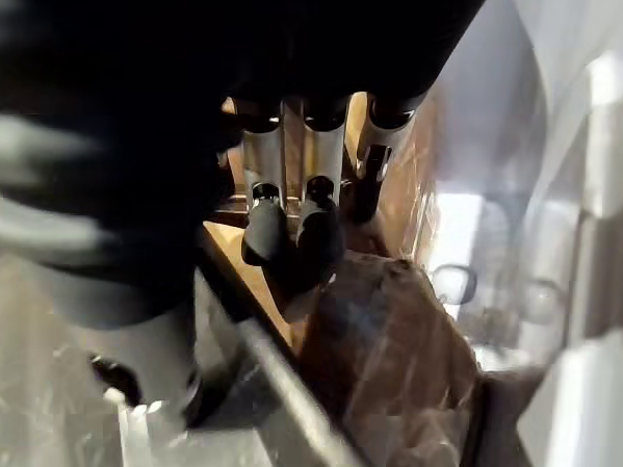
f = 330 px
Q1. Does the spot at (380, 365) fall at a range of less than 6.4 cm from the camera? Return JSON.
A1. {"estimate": false}

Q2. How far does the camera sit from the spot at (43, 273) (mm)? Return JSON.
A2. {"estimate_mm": 54}

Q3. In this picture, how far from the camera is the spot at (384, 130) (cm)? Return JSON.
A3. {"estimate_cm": 11.9}

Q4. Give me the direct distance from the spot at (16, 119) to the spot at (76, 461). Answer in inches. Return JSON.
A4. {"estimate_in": 5.2}

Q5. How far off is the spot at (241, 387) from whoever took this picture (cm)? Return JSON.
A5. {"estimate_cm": 10.9}

